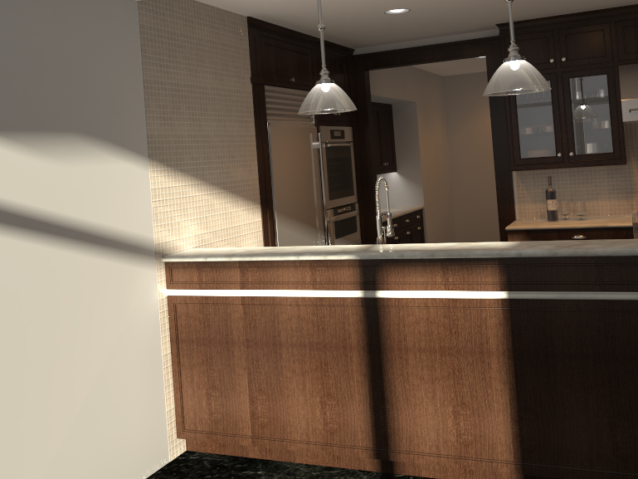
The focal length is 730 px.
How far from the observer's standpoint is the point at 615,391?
324cm

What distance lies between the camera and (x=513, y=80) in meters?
3.34

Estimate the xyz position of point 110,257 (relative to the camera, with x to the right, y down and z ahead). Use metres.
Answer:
(-1.03, 0.09, 3.64)

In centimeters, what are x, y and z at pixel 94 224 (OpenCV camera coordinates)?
(-108, -7, 353)

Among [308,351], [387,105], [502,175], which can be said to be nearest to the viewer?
[308,351]

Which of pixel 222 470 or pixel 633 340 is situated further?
pixel 222 470

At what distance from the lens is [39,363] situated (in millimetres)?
3212

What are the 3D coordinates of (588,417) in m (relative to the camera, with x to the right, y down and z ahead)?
(1.16, 0.76, 3.30)

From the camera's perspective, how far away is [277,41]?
212 inches

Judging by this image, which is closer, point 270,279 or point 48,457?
point 48,457

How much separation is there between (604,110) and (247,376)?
12.2 ft

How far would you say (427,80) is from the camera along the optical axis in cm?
929

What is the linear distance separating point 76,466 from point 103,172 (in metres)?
1.35

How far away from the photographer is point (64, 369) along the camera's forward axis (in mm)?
3351

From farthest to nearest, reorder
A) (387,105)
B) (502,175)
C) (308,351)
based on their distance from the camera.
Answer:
(387,105) → (502,175) → (308,351)

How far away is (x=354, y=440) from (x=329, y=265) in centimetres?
86

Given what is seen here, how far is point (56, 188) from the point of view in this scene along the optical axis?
3.29 meters

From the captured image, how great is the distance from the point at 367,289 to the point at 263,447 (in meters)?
1.09

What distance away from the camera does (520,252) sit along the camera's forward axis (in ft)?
10.8

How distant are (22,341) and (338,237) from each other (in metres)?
3.56

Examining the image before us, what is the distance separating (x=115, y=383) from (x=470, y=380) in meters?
1.70

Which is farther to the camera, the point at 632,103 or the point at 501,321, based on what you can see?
the point at 632,103

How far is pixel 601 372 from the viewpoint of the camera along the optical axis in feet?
10.7
